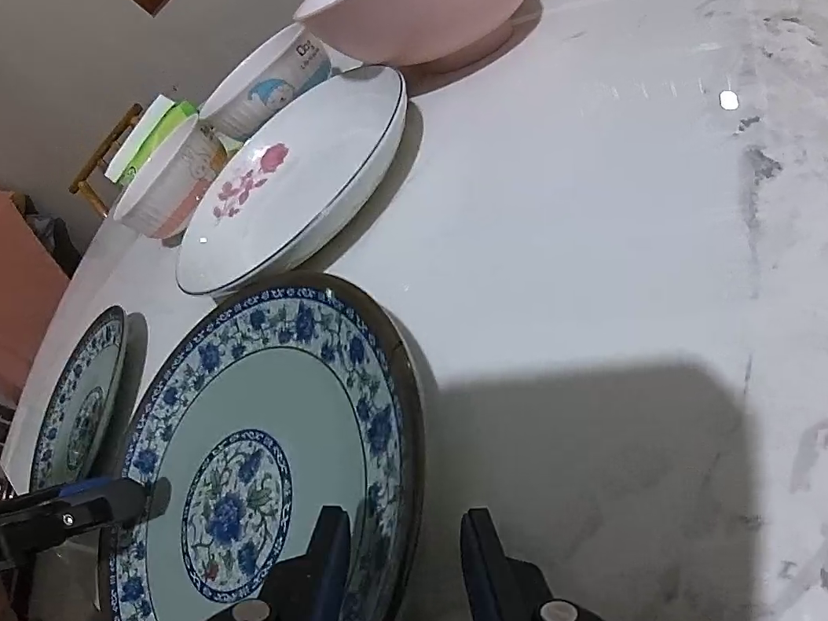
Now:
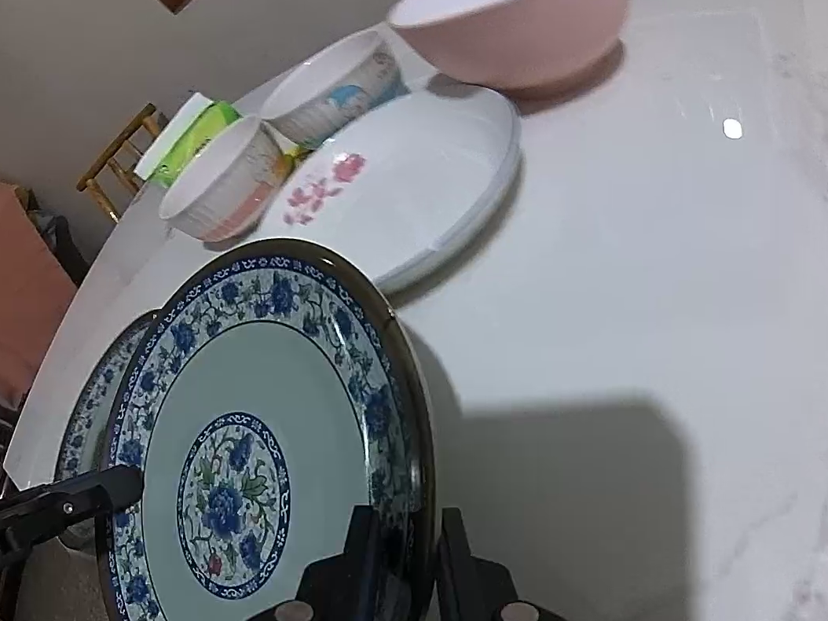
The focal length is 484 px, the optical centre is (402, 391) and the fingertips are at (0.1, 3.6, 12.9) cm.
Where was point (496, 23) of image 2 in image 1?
[377, 2]
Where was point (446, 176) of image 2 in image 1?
[347, 155]
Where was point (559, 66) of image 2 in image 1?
[460, 36]
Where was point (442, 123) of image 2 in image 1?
[346, 105]
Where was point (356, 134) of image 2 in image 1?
[277, 125]
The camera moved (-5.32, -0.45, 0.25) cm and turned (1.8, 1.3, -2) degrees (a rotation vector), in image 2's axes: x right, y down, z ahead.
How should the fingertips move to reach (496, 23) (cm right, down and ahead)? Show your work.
Same point in image 1: (377, 2)
Lens distortion: too large to triangulate
Depth by eye ≈ 17.6 cm
Right of the camera ≈ 4.4 cm
Down from the camera ≈ -17.4 cm
From the fingertips = (right, down, depth) − fingertips = (4.4, -17.4, 17.6) − (0.1, 3.6, 12.9) = (4.3, -21.0, 4.7) cm
Is that point where the fingertips would close? no
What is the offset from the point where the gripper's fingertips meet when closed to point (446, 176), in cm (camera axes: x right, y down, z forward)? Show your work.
Same point in image 1: (347, 155)
Lens distortion: large, but it mostly cancels out here
With the camera's turn undone = (347, 155) rotated by (-1.8, -1.3, 2) degrees = (345, 171)
Shift in x = 345 − 446 = -101 px
Pixels from centre = 345 − 402 = -57 px
Depth = (focal length × move right − pixels from centre × move ahead) / shift = (484 × (-5.32) − (-57) × 0.25) / (-101) = (-2574.88 − (-14.25)) / (-101) = -2560.63 / (-101) = 25.4 cm
Right of the camera ≈ 2.5 cm
Down from the camera ≈ -12.1 cm
From the fingertips = (right, down, depth) − fingertips = (2.5, -12.1, 25.4) − (0.1, 3.6, 12.9) = (2.4, -15.7, 12.5) cm
Is that point where the fingertips would close? no
